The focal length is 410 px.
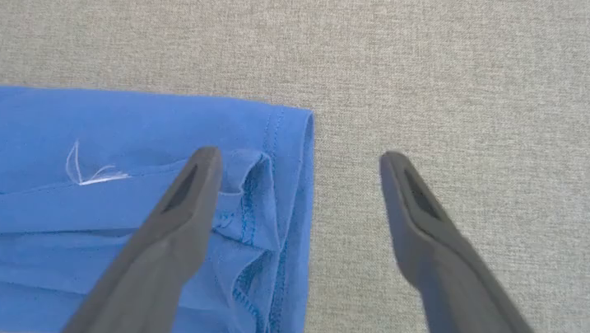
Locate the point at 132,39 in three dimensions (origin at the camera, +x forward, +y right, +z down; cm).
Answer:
(21.7, -9.0, -7.0)

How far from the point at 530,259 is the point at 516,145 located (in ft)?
0.17

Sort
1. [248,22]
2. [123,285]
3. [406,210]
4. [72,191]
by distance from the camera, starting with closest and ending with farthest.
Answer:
1. [123,285]
2. [406,210]
3. [72,191]
4. [248,22]

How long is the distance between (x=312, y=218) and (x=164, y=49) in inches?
4.72

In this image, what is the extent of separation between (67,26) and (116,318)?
215 millimetres

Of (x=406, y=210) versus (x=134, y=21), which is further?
(x=134, y=21)

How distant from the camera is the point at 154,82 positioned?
0.21 meters

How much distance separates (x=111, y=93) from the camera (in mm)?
195

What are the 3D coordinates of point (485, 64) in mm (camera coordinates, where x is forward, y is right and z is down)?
(199, 95, -50)

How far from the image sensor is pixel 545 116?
0.638 feet

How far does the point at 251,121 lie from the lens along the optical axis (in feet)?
0.59

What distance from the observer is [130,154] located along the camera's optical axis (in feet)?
0.60

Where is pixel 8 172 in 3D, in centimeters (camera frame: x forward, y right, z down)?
(19.0, -13.7, 0.3)

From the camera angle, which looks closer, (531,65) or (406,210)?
(406,210)

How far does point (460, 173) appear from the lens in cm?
19.3

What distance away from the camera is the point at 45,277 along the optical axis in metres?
0.19

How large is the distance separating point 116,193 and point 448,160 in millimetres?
154

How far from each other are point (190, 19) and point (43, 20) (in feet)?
0.30

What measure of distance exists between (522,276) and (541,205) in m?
0.03

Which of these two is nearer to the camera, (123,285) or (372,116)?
(123,285)

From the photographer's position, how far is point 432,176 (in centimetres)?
19.4

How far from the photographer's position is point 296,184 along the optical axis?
0.18 m

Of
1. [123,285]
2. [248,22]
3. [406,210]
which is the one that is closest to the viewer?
[123,285]
